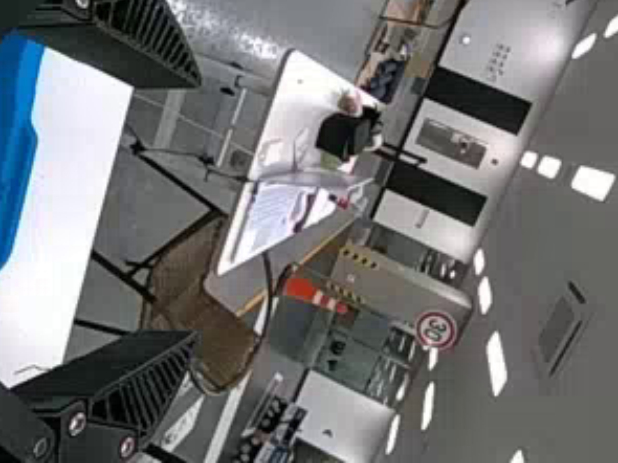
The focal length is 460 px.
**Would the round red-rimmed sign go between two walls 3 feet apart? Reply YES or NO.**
YES

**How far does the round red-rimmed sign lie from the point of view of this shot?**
16.9 feet

